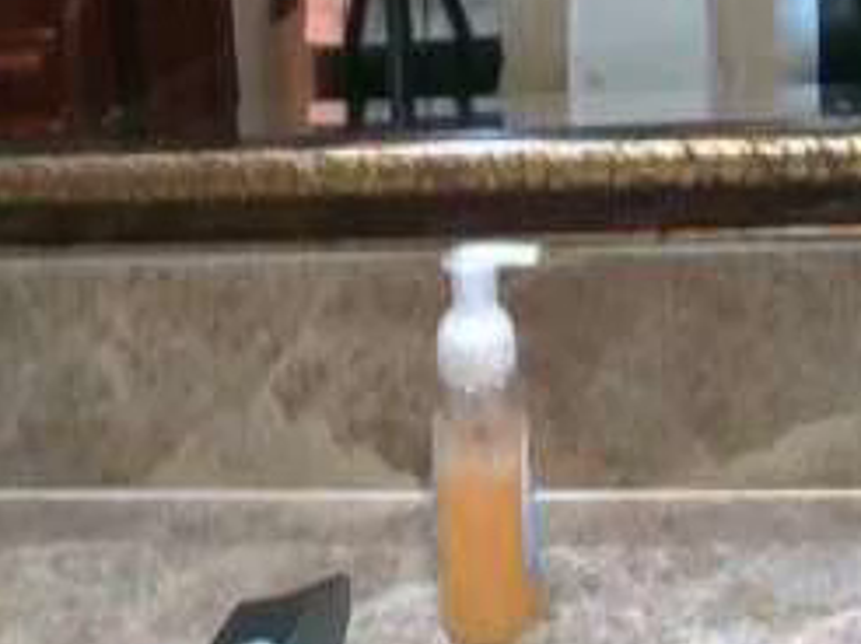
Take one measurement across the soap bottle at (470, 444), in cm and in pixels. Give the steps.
Physical size ≈ 5.1 cm
Edge pixels: (431, 445), (533, 443)
Apparent size = √((533 - 431)² + (445 - 443)²) = 102 px
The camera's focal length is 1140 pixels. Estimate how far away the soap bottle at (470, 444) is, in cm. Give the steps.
Depth = focal length · physical size / apparent size = 1140 · 5.1 / 102 = 57.0 cm
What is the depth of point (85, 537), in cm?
67.0
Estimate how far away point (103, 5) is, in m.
1.917
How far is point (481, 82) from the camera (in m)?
1.549
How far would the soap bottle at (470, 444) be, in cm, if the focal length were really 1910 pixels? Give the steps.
Depth = focal length · physical size / apparent size = 1910 · 5.1 / 102 = 95.5 cm
